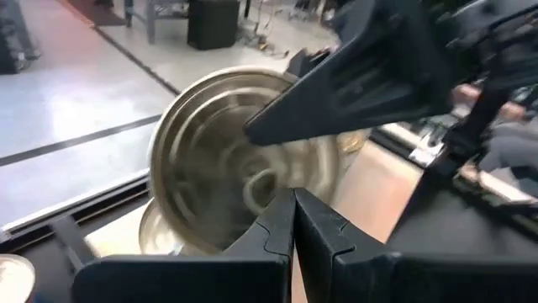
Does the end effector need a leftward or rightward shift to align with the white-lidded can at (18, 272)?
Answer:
left
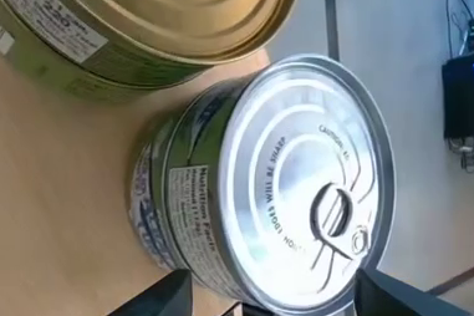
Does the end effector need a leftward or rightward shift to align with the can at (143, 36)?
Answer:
left
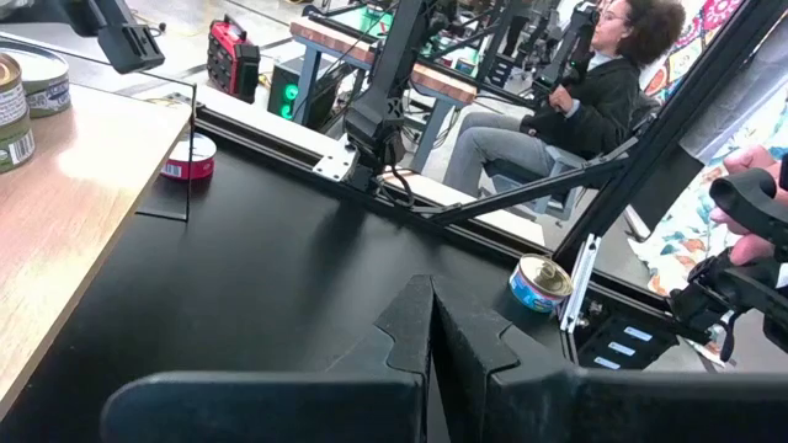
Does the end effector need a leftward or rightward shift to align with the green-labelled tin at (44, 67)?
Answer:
left
